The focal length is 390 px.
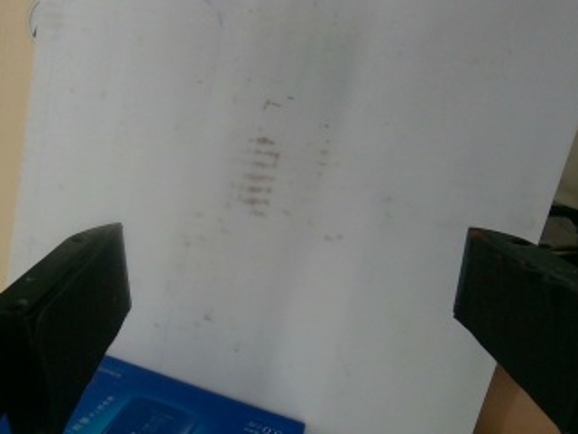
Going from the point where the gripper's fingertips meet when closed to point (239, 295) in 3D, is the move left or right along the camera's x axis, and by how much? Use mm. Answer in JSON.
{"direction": "left", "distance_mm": 47}

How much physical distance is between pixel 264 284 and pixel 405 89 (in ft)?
0.694

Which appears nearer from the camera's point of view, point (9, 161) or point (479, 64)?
point (479, 64)

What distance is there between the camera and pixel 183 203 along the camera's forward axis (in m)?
0.374

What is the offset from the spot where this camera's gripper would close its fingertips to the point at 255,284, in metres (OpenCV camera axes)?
(-0.031, 0.057, 0.257)

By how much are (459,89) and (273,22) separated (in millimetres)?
168

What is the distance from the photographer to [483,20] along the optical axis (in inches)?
12.97

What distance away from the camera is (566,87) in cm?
32.9

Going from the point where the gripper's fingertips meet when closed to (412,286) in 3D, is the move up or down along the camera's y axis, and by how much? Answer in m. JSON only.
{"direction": "down", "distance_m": 0.053}

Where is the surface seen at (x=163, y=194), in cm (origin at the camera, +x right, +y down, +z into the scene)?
(-12.4, -2.2, 37.6)

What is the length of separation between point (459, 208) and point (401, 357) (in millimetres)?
140

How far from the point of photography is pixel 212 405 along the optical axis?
366 mm

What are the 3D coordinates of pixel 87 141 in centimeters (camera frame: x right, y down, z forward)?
(-20.5, -7.6, 38.0)

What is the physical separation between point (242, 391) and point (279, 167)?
0.722 ft

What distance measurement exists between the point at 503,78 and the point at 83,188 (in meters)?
0.395

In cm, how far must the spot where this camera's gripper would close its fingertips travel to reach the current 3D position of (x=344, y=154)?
25.1

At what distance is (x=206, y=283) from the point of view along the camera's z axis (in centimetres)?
37.7

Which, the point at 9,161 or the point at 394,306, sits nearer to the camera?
the point at 394,306

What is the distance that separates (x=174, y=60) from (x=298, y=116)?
0.132m

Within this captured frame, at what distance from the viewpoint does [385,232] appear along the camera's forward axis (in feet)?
1.159

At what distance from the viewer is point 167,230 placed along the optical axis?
378mm

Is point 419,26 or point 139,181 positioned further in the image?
point 139,181

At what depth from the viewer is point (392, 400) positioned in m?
0.365

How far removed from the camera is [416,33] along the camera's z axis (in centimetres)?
33.6

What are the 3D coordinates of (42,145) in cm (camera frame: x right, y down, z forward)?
(-25.7, -7.5, 38.5)
